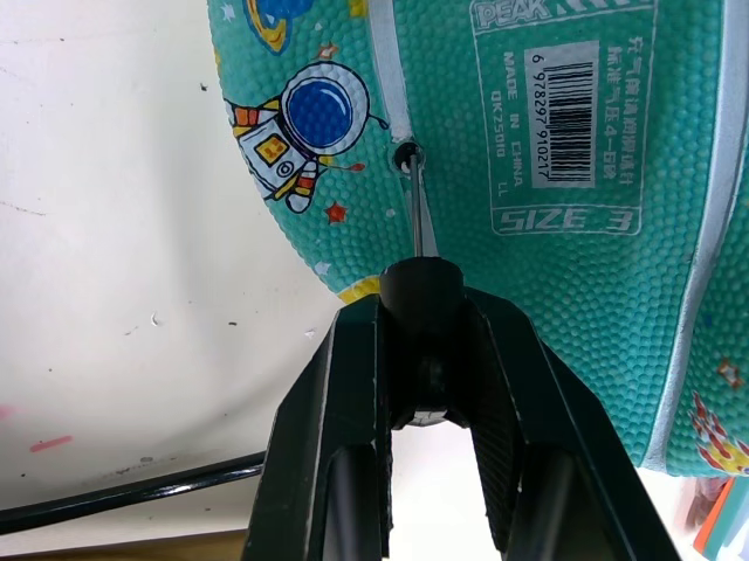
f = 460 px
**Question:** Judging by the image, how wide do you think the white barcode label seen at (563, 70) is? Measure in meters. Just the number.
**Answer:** 0.013

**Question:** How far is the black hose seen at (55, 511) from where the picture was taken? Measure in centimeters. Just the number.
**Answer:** 15.3

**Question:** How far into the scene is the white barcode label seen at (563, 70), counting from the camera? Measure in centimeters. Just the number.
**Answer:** 9.0

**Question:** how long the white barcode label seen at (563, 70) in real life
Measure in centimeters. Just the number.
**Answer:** 2.9

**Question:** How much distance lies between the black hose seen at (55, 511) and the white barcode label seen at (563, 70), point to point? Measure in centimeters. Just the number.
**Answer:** 19.8

